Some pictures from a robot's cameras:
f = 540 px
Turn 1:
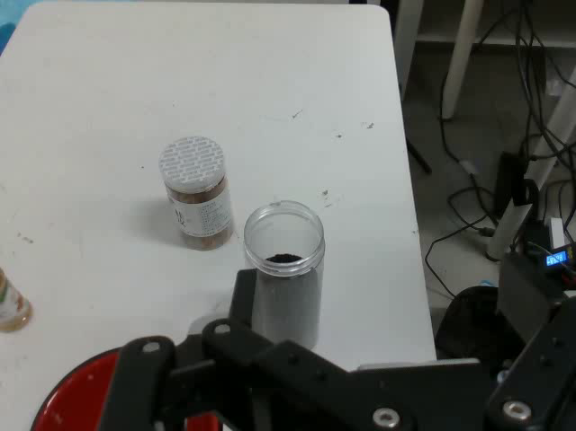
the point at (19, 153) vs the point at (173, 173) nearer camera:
point at (173, 173)
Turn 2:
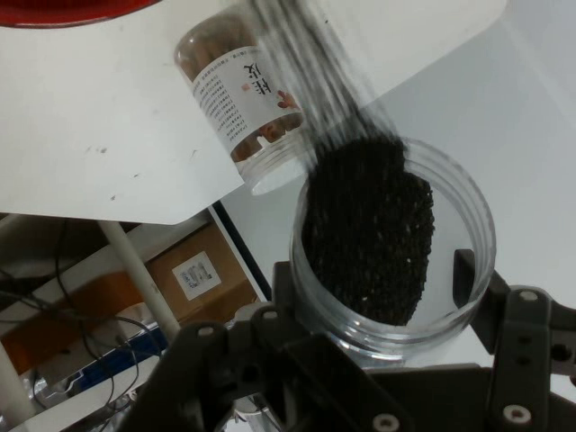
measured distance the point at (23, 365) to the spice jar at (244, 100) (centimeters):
123.0
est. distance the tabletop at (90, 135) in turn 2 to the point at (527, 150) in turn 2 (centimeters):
74.7
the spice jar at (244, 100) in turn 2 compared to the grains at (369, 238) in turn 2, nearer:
grains
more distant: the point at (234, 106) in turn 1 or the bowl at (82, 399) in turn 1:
point at (234, 106) in turn 1
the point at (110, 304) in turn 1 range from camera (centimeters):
56.9
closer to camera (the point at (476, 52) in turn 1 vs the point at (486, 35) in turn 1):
point at (486, 35) in turn 1
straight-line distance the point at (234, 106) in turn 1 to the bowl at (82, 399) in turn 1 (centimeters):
43.0
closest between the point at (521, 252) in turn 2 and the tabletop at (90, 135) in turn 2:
tabletop at (90, 135) in turn 2
